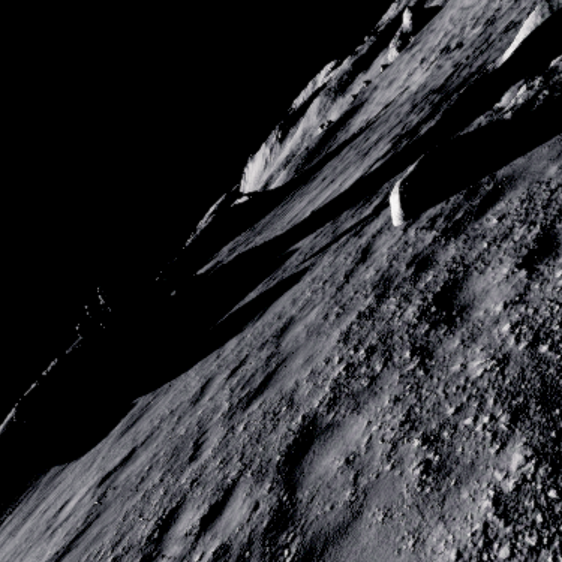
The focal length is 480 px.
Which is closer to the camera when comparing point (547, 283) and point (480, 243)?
point (547, 283)

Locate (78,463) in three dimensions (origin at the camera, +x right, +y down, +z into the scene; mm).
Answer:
(-5400, 4950, 12584)

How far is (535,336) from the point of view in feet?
11.4

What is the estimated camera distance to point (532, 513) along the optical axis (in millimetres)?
2314

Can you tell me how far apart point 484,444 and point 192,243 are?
187 feet

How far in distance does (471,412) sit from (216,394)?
5.85 m

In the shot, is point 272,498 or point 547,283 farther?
point 272,498

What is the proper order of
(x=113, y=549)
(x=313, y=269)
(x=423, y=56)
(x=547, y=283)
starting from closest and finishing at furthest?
(x=547, y=283)
(x=113, y=549)
(x=313, y=269)
(x=423, y=56)

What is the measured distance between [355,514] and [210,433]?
13.4 feet

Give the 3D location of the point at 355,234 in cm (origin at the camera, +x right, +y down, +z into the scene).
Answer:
(171, -98, 1097)

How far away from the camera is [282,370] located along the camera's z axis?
6934 millimetres

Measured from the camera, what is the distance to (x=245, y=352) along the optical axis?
9385mm

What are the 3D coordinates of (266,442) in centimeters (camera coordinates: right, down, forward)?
(-17, 188, 532)

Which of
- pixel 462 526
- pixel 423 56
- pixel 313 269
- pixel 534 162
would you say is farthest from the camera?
pixel 423 56

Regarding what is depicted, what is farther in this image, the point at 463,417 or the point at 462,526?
the point at 463,417

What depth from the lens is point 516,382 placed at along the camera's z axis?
10.6 ft

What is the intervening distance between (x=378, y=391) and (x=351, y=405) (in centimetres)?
33

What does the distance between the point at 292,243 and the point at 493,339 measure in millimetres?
13452

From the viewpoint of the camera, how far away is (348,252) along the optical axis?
10023mm

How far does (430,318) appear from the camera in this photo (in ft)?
16.2

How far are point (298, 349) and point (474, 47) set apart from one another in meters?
31.5

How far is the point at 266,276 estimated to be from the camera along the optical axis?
15291 millimetres

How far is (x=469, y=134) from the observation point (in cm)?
895
